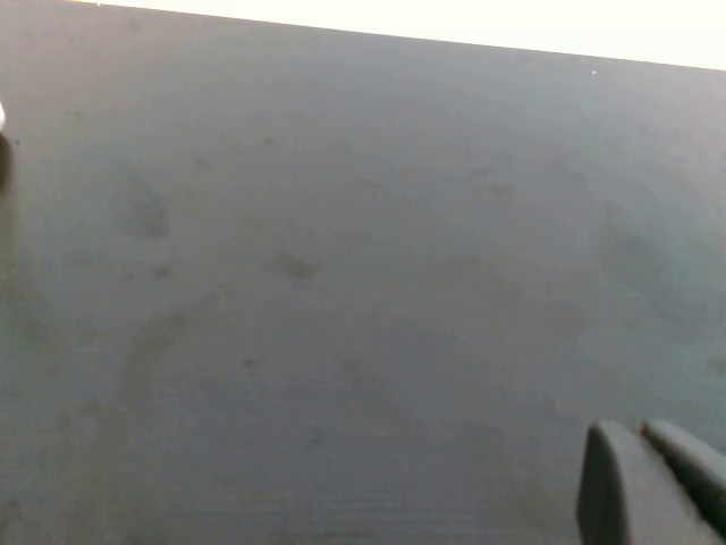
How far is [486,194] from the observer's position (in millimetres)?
429

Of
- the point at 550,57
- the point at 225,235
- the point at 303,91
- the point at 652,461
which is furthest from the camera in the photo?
the point at 550,57

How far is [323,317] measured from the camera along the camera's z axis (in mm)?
329

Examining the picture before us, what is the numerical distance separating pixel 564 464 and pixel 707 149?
1.127 ft

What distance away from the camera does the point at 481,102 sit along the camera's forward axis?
20.56 inches

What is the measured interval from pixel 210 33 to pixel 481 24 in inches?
9.28

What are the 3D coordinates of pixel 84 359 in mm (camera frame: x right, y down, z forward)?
(-116, 30, 291)

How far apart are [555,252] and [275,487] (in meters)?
0.219

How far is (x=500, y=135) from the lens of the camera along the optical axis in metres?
0.489

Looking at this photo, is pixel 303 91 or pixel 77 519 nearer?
pixel 77 519

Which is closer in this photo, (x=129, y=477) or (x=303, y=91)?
(x=129, y=477)

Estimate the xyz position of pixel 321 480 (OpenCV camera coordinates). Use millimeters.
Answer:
(-15, 74, 265)

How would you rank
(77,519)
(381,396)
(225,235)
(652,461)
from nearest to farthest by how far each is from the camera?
(652,461), (77,519), (381,396), (225,235)

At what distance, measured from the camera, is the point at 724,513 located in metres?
0.091

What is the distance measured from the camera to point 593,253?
1.312 feet

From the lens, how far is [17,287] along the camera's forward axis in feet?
1.032

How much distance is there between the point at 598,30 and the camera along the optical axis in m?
0.623

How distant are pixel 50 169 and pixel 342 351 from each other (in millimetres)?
199

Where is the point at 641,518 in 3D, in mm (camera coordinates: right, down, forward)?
(34, 28, 85)

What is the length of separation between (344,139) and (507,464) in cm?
25.1

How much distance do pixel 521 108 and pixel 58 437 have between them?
1.322 ft

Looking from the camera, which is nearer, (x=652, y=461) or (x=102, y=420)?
(x=652, y=461)

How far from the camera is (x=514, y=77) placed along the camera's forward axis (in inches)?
22.21
